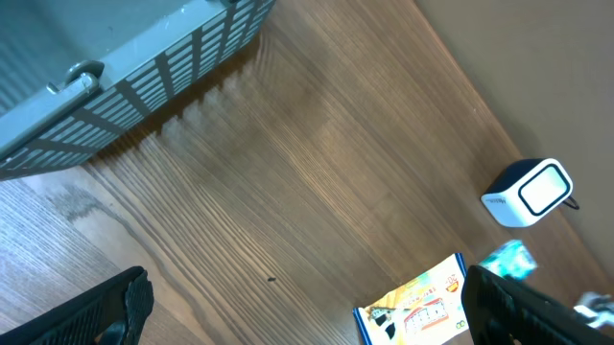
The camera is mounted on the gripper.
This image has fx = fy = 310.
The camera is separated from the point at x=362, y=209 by 524 mm.
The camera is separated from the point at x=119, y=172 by 419 mm.
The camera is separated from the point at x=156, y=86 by 323 mm.
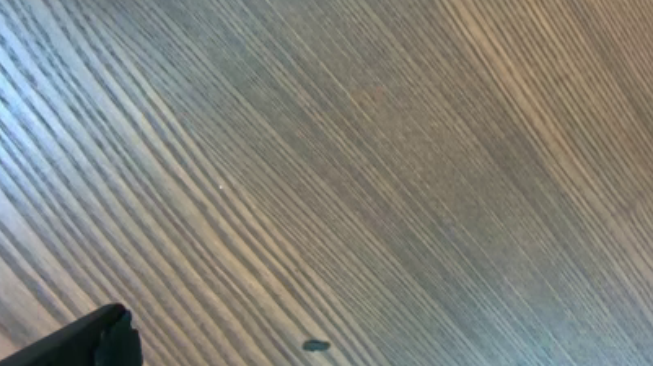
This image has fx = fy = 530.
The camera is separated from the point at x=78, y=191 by 246 mm.
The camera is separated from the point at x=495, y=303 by 257 mm.
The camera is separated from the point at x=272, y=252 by 252 mm.
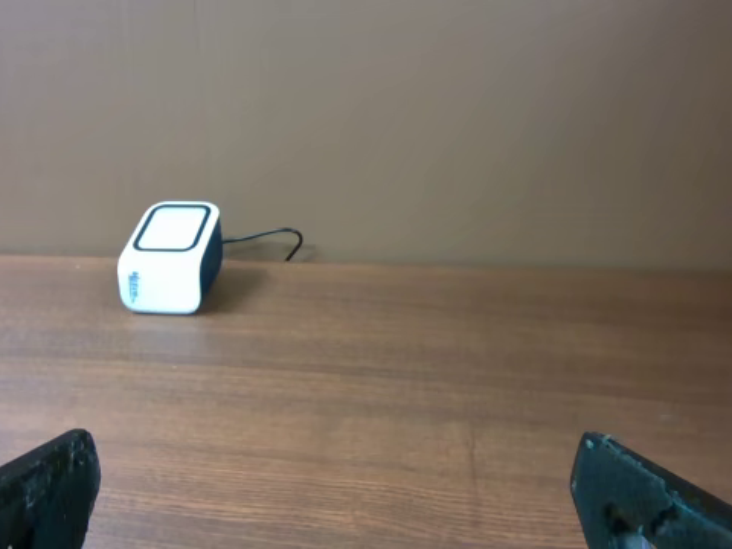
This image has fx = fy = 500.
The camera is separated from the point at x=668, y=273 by 622 mm.
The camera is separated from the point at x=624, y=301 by 554 mm.
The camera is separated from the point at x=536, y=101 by 554 mm.
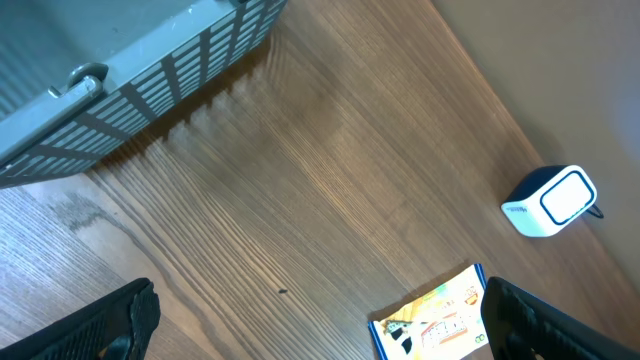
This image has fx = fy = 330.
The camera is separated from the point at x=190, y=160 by 444 mm.
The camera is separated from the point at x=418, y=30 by 562 mm.
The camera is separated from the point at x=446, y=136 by 570 mm.
